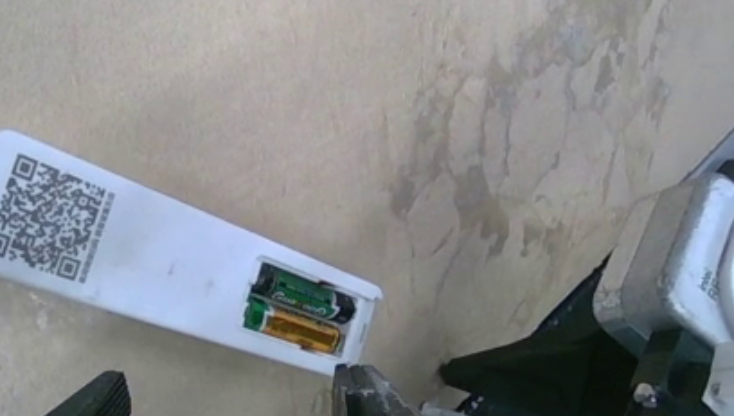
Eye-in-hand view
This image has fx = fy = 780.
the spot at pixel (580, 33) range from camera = 16 in.
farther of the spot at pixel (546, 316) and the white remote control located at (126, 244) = The spot at pixel (546, 316).
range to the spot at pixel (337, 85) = 11 in.
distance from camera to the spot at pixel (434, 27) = 13 in.
